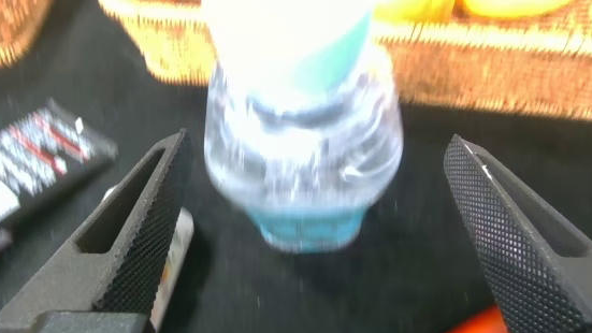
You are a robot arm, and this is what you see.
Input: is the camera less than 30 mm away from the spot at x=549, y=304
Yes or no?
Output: No.
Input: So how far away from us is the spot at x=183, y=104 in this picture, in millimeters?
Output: 252 mm.
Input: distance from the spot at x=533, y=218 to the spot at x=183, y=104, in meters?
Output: 0.223 m.
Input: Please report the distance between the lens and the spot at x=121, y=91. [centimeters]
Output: 25.9 cm.
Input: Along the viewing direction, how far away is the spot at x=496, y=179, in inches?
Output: 4.0 in.
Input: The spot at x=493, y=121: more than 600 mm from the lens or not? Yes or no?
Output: No.
